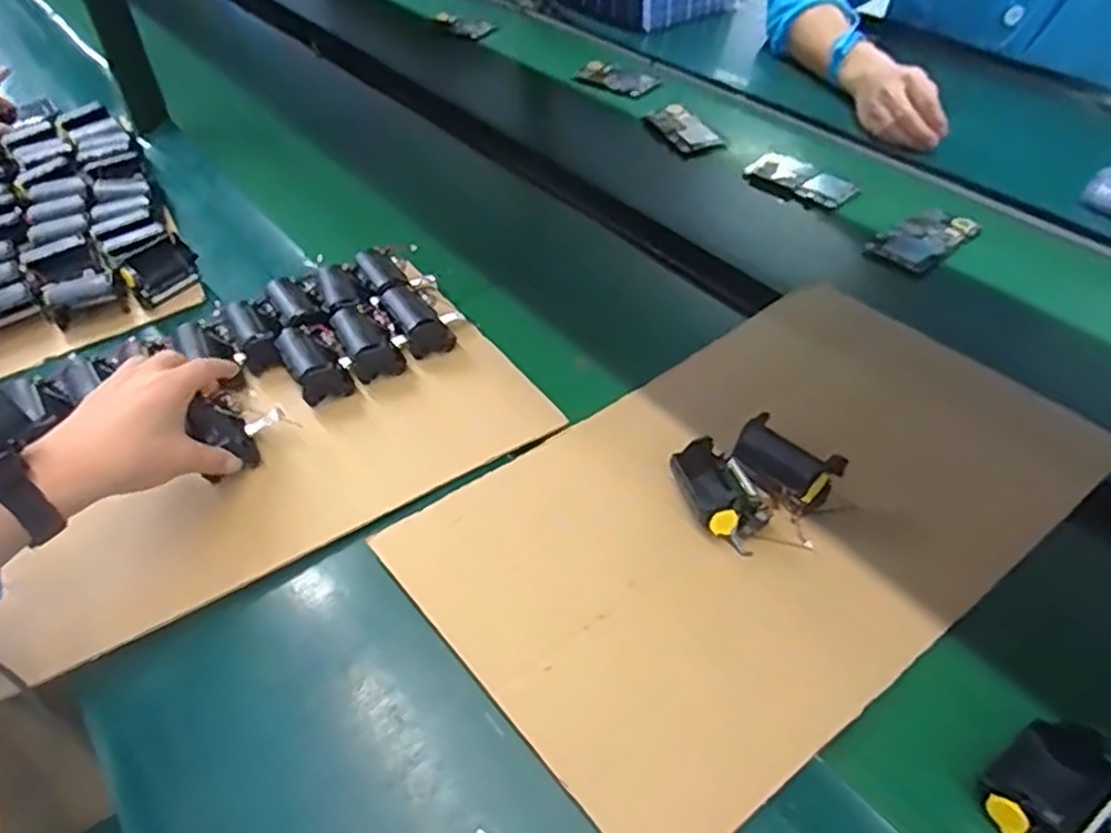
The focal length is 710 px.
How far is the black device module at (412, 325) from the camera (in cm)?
67.4
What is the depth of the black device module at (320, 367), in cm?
64.4
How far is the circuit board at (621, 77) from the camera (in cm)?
106.4
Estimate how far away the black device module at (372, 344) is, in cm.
65.8
